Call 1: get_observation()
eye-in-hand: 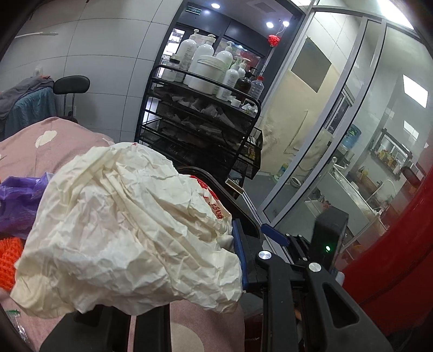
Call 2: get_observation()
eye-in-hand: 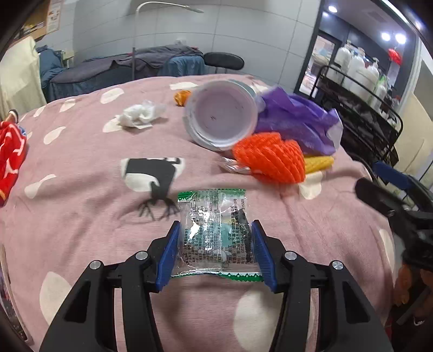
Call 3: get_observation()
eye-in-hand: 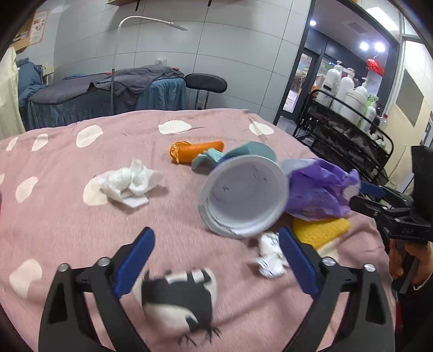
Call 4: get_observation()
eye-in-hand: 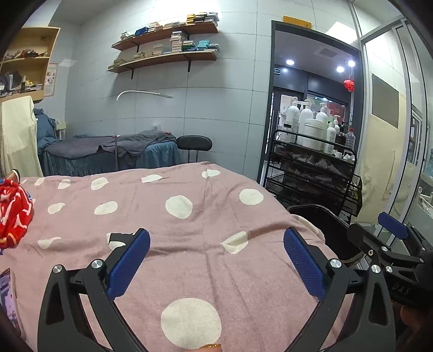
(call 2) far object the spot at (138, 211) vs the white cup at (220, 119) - the white cup at (220, 119)
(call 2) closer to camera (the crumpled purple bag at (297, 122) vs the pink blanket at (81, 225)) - the pink blanket
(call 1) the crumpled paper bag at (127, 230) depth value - 65mm
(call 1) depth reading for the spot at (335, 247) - 111mm
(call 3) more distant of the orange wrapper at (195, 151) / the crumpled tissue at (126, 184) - the orange wrapper
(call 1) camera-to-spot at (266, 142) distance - 1721mm
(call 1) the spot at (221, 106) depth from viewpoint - 573mm
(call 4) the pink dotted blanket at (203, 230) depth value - 370mm
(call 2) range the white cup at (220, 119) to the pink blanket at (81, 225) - 210mm
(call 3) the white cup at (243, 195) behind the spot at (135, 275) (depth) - 110mm
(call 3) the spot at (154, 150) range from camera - 259mm
